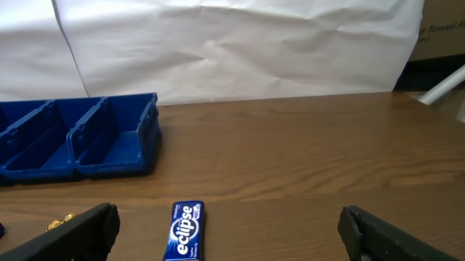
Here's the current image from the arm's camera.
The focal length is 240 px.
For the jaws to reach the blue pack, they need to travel 2.0 inches left, 5.8 inches down and 3.4 inches forward.
